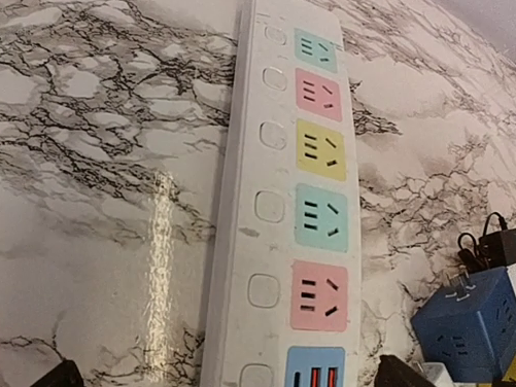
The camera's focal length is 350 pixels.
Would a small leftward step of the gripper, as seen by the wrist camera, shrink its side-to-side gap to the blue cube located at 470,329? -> no
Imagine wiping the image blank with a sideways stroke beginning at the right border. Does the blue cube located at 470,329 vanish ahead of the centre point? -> yes
